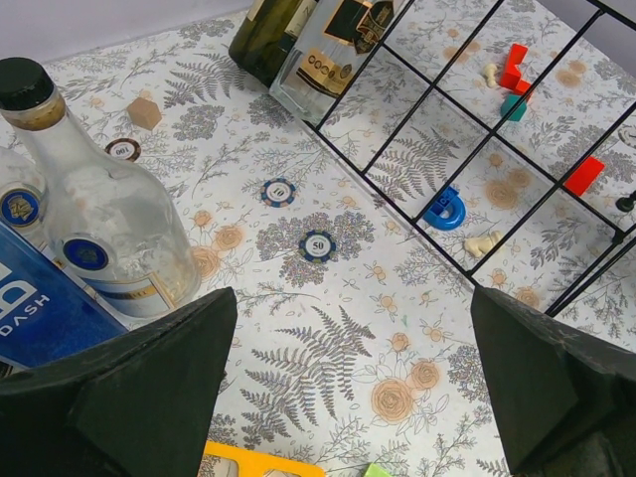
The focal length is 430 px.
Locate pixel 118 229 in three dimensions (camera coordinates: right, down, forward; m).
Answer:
(-0.135, -0.006, 0.305)

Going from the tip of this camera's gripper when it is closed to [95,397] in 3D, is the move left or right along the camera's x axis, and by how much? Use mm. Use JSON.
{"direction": "left", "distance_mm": 49}

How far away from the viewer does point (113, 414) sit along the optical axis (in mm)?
78

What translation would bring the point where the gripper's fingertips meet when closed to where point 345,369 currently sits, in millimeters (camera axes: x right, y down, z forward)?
(14, 105, 259)

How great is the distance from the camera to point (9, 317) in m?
0.260

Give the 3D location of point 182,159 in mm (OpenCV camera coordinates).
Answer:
(-159, -94, 525)

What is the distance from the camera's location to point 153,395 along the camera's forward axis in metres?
0.092

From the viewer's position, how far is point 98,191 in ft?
0.957

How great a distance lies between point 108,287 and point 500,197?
43.5 cm

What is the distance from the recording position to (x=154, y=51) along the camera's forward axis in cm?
61.7

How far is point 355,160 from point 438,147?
0.378 feet

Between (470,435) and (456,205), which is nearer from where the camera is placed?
(470,435)

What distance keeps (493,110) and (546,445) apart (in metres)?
0.588

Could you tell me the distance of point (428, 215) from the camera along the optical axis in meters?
0.485

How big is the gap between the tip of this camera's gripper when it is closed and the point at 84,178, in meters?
0.217

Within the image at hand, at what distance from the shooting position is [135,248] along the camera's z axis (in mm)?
320

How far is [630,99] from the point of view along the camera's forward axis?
24.34 inches

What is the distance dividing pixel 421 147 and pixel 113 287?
1.284 feet

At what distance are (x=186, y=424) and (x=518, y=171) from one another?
539 millimetres

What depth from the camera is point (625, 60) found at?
0.657 m

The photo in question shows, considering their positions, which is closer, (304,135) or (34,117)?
(34,117)

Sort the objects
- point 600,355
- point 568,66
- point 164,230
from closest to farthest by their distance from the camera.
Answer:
point 600,355
point 164,230
point 568,66

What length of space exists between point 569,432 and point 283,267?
0.389 m

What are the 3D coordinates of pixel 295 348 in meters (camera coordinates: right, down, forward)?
(-0.020, 0.106, 0.417)

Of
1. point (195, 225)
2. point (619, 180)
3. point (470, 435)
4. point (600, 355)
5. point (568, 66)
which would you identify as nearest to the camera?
point (600, 355)

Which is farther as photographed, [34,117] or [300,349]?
[300,349]

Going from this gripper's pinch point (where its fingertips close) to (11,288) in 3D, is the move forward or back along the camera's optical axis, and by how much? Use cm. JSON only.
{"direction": "forward", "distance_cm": 10.2}
